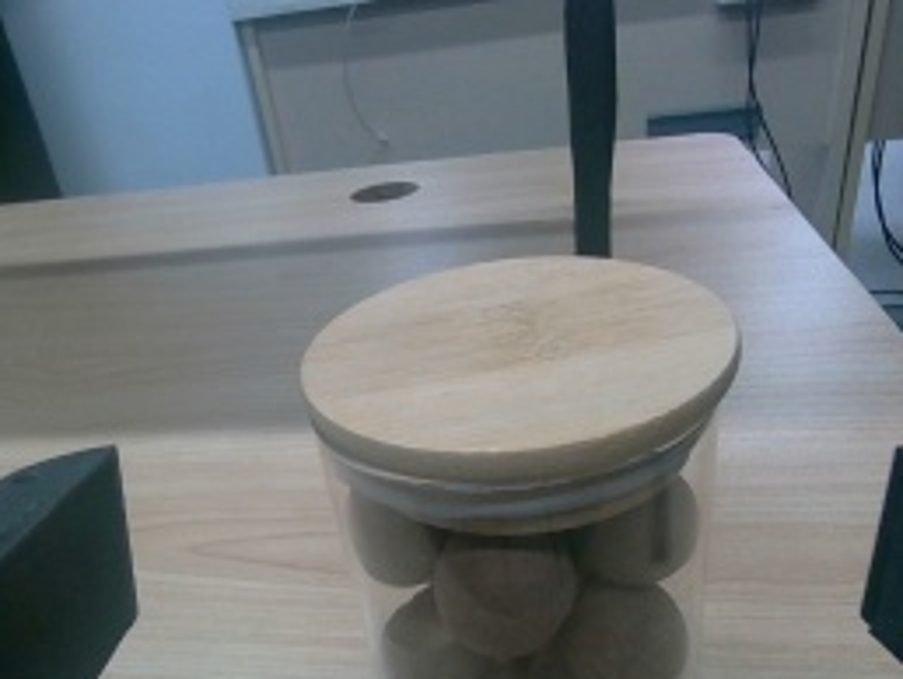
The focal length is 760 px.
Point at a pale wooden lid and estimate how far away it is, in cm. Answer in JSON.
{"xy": [516, 372], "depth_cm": 12.6}
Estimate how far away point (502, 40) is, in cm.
146.8
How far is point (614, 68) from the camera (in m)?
0.217
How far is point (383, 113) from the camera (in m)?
1.580
